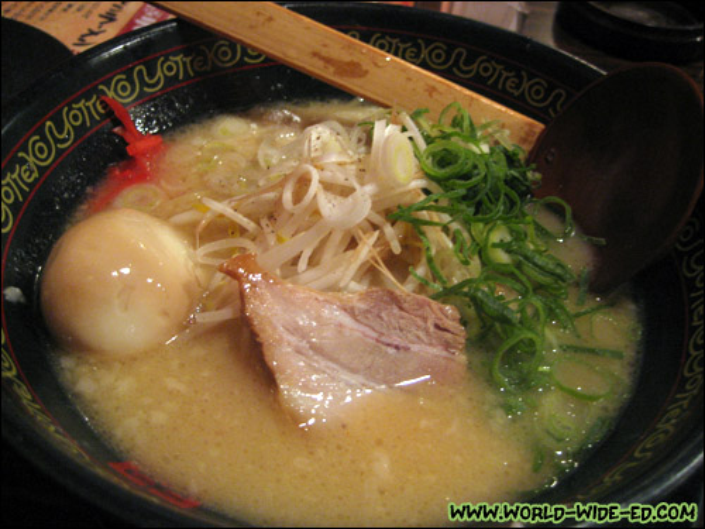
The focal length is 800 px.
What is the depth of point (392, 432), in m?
0.213
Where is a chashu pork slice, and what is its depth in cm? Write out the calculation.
Pixel: (346, 339)
Edges: (247, 319), (464, 359)
Apparent span = √((464 - 247)² + (359 - 319)²) = 221 px
Physical span ≈ 6.1 cm
Depth = focal length × physical span / apparent span = 800 × 6.1 / 221 = 22.1 cm
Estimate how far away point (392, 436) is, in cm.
21.2
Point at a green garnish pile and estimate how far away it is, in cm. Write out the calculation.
Pixel: (498, 247)
Edges: (447, 109), (543, 385)
Apparent span = √((543 - 447)² + (385 - 109)²) = 292 px
Physical span ≈ 8.8 cm
Depth = focal length × physical span / apparent span = 800 × 8.8 / 292 = 24.1 cm
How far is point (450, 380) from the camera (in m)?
0.224
